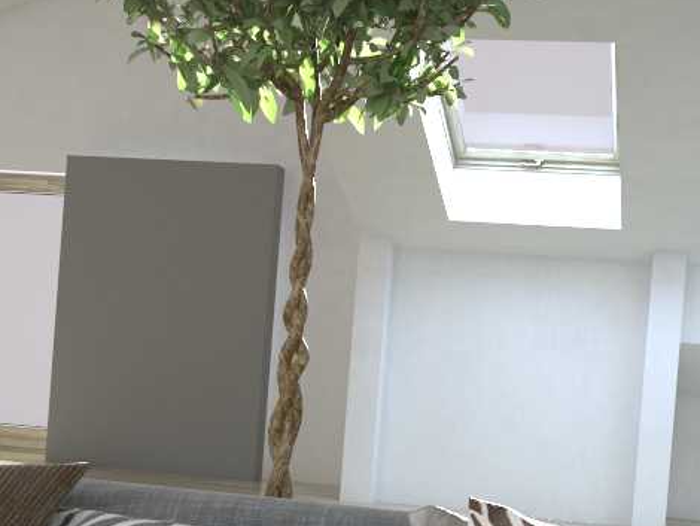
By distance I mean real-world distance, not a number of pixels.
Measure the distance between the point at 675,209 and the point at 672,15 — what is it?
1787mm

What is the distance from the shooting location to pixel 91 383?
9638 mm

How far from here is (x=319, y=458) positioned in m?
9.50

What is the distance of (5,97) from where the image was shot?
10356mm

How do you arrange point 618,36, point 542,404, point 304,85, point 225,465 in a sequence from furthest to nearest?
point 225,465, point 542,404, point 618,36, point 304,85

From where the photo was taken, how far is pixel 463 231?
8272mm

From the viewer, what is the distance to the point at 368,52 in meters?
2.63

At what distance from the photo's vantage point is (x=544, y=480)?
8.26 meters

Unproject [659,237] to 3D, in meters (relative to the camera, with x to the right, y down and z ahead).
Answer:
(1.85, -0.15, 7.93)

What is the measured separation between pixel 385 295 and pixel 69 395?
2.69 m

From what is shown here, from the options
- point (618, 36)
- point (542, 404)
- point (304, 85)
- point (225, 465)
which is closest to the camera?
point (304, 85)

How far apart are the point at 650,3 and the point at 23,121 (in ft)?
18.9

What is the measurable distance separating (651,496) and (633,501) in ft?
0.37

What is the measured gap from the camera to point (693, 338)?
26.7ft

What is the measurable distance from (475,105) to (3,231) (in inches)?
176

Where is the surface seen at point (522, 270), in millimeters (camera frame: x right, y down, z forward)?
(1097, 50, 8429)

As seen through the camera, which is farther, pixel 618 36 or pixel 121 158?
pixel 121 158

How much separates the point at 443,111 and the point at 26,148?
13.0ft

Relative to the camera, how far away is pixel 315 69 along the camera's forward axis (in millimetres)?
2513

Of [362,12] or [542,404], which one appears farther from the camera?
[542,404]

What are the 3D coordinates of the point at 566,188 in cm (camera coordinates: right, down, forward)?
(131, -44, 801)

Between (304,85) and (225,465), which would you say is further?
(225,465)

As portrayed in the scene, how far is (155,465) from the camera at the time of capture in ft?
31.1
